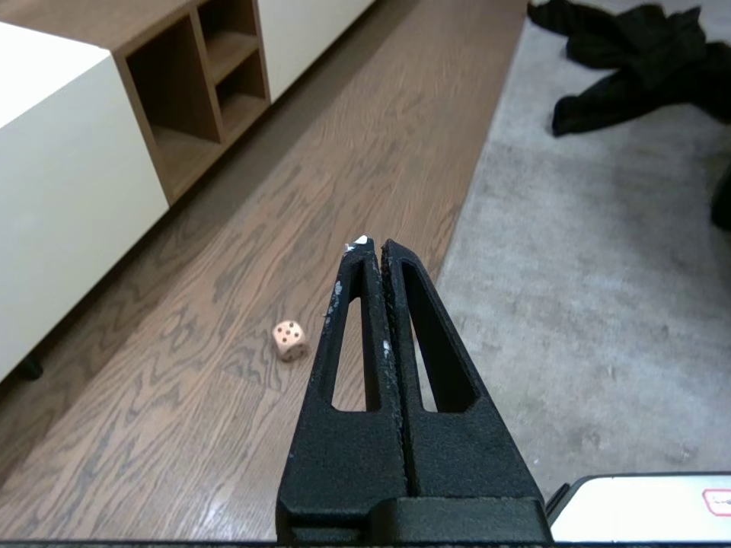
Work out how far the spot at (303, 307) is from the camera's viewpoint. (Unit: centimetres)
89.8 cm.
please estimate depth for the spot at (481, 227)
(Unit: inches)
40.4 in.
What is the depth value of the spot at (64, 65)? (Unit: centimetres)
63.4 cm.
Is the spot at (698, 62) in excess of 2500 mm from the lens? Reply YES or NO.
NO.
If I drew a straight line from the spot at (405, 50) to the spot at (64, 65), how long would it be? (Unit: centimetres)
104.4 cm.
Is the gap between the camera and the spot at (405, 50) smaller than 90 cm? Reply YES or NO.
NO.
